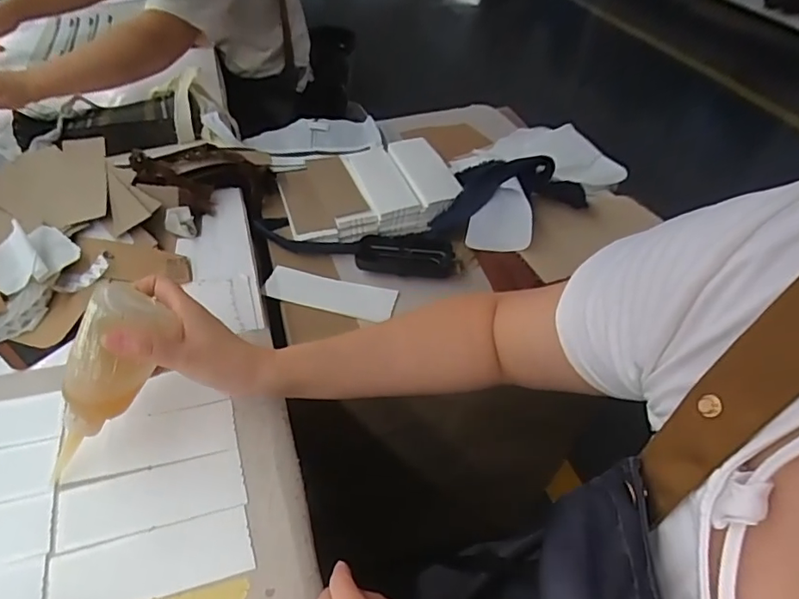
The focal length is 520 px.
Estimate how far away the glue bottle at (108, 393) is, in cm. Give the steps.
Edge pixels: (157, 301), (53, 482)
Real size ≈ 16.1 cm
Size in pixels = √((157 − 53)² + (482 − 301)²) = 209 px
Depth = focal length × real size ÷ size in pixels = 520 × 16.1 ÷ 209 = 40.1 cm
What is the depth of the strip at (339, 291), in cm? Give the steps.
Edge pixels: (266, 280), (394, 307)
Real size ≈ 15.1 cm
Size in pixels = √((394 − 266)² + (307 − 280)²) = 131 px
Depth = focal length × real size ÷ size in pixels = 520 × 15.1 ÷ 131 = 59.9 cm
